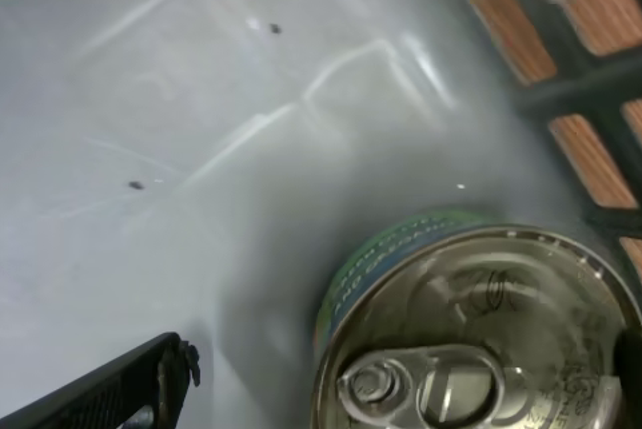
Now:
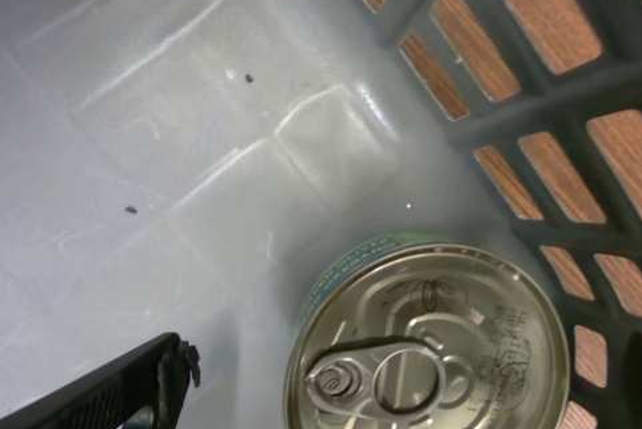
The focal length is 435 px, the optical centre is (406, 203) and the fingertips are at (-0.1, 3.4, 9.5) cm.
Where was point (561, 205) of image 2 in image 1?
out of view
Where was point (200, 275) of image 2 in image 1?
[214, 261]
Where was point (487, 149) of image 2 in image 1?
[571, 118]
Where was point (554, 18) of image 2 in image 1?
out of view
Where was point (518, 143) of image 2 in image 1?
[623, 110]
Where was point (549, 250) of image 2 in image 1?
[632, 244]
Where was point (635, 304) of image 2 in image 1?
out of view
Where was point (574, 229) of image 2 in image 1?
out of view
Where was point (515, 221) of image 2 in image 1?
[592, 208]
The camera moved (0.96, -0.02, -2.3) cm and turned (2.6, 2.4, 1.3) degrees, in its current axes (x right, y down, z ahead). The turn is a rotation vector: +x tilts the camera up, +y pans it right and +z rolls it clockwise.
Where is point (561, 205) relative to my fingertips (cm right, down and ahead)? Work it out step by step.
Same point in image 1: out of view, so can't triangulate
Depth ≈ 11.0 cm
Right of the camera = (x - centre x) × depth / focal length = (561 - 406) × 11.0 / 435 = 3.9 cm
Down from the camera = (y - centre y) × depth / focal length = (205 - 203) × 11.0 / 435 = 0.1 cm
Offset = (right, down, depth) - fingertips = (3.9, 0.1, 11.0) - (-0.1, 3.4, 9.5) = (4.0, -3.3, 1.5) cm
Between the fingers? no
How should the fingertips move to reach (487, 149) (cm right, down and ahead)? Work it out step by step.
Same point in image 1: (571, 118)
Lens distortion: small
Without the rotation = (571, 118) rotated by (-2.6, -2.4, -1.3) degrees = (548, 136)
Shift in x = 548 - 487 = 61 px
Pixels from centre = 548 - 406 = 142 px
Depth = (focal length × move right - pixels from centre × move ahead) / shift = (435 × 0.96 - 142 × (-2.3)) / 61 = (417.6 - (-326.6)) / 61 = 744.2 / 61 = 12.2 cm
Right of the camera = (x - centre x) × depth / focal length = (487 - 406) × 12.2 / 435 = 2.3 cm
Down from the camera = (y - centre y) × depth / focal length = (149 - 203) × 12.2 / 435 = -1.5 cm
Offset = (right, down, depth) - fingertips = (2.3, -1.5, 12.2) - (-0.1, 3.4, 9.5) = (2.4, -4.9, 2.7) cm
Between the fingers? no
